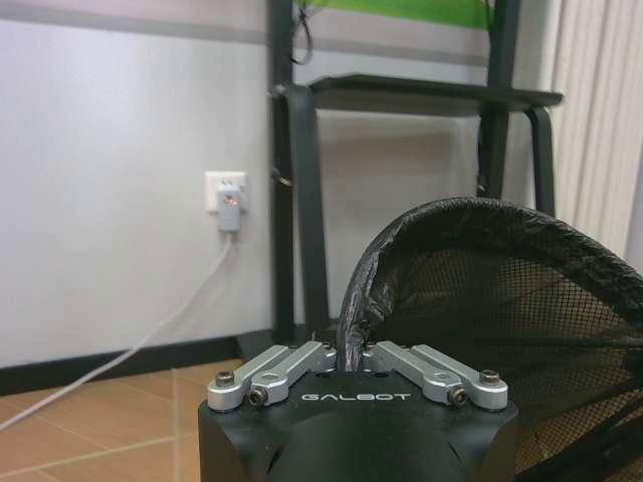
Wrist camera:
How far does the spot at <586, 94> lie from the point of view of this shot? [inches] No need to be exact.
36 inches.
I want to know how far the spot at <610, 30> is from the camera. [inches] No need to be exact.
36 inches.
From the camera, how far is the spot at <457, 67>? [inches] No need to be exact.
38 inches.
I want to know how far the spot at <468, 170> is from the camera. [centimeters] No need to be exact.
104 centimeters.
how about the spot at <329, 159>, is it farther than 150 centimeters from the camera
No.
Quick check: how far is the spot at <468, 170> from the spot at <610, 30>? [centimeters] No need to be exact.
43 centimeters.
